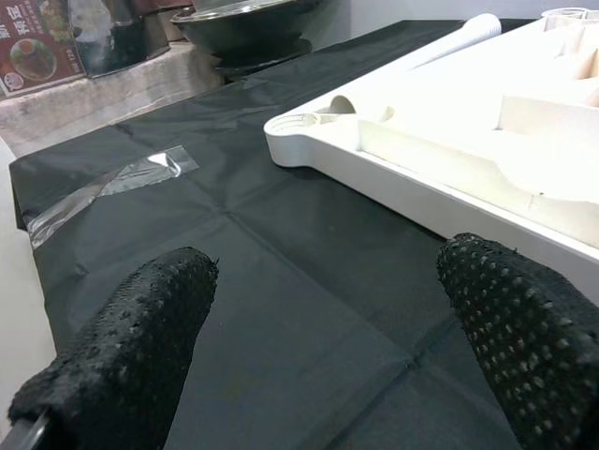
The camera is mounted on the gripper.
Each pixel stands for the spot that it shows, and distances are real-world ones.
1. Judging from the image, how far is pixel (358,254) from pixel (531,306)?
Approx. 0.174 m
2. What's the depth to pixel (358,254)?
Approx. 0.240 m
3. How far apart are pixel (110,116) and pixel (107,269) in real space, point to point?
Approx. 0.841 m
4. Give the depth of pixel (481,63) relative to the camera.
Approx. 0.412 m
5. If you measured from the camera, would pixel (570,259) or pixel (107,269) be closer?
Pixel (570,259)
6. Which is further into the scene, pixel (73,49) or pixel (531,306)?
Pixel (73,49)
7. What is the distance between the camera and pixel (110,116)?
Approx. 0.971 m
